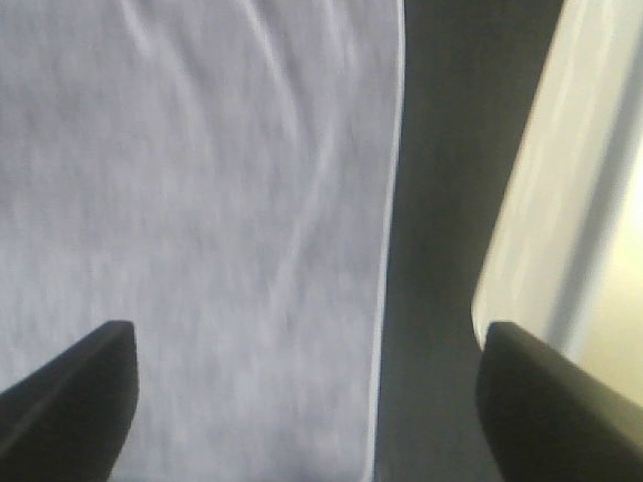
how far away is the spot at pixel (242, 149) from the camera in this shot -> 15.5 inches
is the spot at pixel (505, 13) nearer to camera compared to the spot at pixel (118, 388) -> no
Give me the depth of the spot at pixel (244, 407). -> 15.8 inches
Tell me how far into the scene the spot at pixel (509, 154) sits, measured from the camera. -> 15.0 inches
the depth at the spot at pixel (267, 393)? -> 15.7 inches
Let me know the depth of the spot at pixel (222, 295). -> 15.7 inches
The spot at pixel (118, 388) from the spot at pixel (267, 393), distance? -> 11.9 inches
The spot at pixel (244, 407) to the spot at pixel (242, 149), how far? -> 7.2 inches
